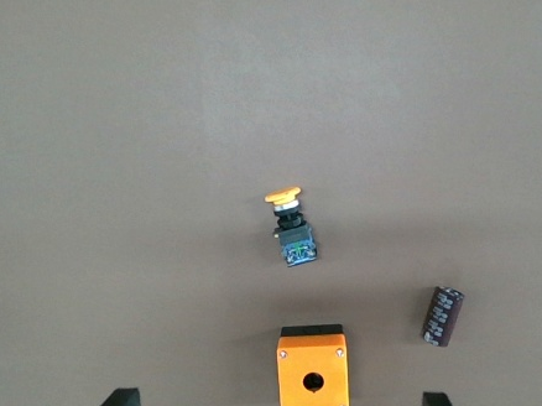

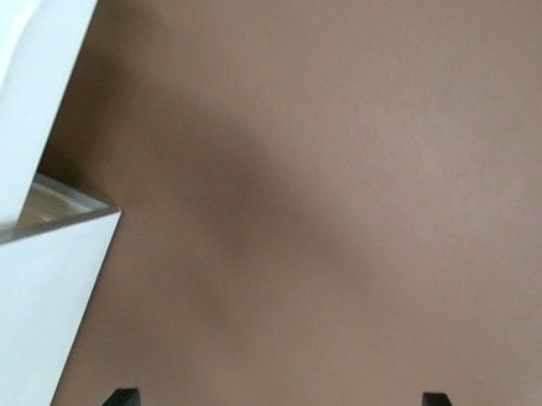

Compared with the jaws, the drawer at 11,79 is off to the left.
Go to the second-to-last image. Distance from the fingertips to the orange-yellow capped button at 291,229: 13.7 inches.
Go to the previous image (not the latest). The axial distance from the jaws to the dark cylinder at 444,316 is 13.8 inches.
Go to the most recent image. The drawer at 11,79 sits 10.4 inches from the camera.
